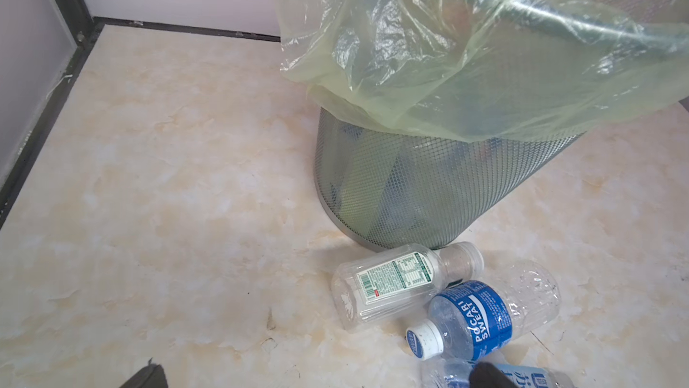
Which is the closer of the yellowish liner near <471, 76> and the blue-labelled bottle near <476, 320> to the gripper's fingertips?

yellowish liner

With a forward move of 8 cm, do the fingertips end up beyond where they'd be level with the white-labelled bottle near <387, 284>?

No

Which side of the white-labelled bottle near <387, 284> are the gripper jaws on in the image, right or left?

left

